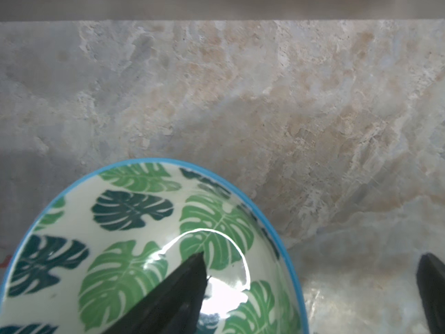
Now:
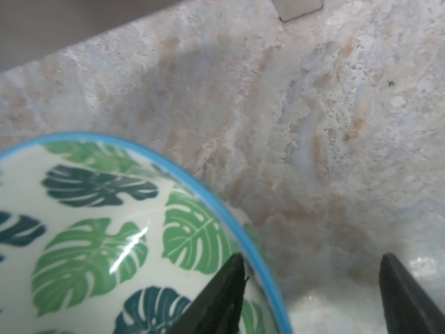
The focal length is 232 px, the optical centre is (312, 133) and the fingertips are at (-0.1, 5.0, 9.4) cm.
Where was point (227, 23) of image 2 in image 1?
[417, 37]
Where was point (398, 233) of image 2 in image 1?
out of view
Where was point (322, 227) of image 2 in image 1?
out of view
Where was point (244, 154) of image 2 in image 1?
[407, 140]
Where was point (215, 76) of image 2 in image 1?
[397, 73]
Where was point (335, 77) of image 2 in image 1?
out of view
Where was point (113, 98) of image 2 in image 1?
[303, 63]
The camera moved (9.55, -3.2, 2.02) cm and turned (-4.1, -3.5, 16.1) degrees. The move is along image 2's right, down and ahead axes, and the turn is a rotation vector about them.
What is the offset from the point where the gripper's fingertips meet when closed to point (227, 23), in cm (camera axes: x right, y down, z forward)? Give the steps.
Same point in image 1: (417, 37)
Lens distortion: small
Corrected for the turn = (417, 37) rotated by (4.1, 3.5, -16.1) degrees = (403, -15)
Shift in x = 403 - 227 = 176 px
Pixels from centre = 403 - 312 = 91 px
Depth = (focal length * move right - pixels from centre * move ahead) / shift = (232 * 9.55 - 91 * 2.02) / 176 = (2215.6 - 183.82) / 176 = 2031.78 / 176 = 11.5 cm
Right of the camera ~ -4.2 cm
Down from the camera ~ -5.2 cm
Offset = (right, down, depth) - fingertips = (-4.2, -5.2, 11.5) - (-0.1, 5.0, 9.4) = (-4.1, -10.2, 2.1) cm
Would the fingertips close on that exact spot? no
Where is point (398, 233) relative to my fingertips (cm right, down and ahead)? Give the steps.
Same point in image 1: out of view, so can't triangulate
Depth by eye ~ 10.2 cm
Right of the camera ~ 3.8 cm
Down from the camera ~ 4.1 cm
Offset = (right, down, depth) - fingertips = (3.8, 4.1, 10.2) - (-0.1, 5.0, 9.4) = (3.9, -0.9, 0.8) cm
Would the fingertips close on that exact spot? maybe
